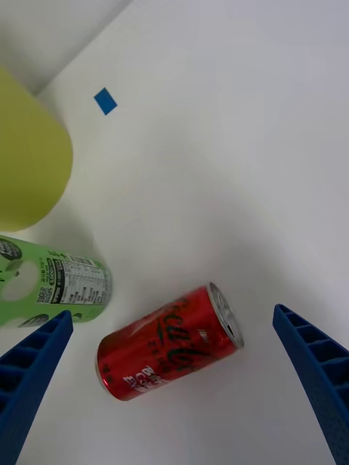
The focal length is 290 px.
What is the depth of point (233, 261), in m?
0.25
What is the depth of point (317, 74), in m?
0.26
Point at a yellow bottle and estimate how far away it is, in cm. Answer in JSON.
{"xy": [35, 158], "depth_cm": 29.1}
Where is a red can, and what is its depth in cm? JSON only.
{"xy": [203, 327], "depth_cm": 18.9}
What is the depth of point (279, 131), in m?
0.26
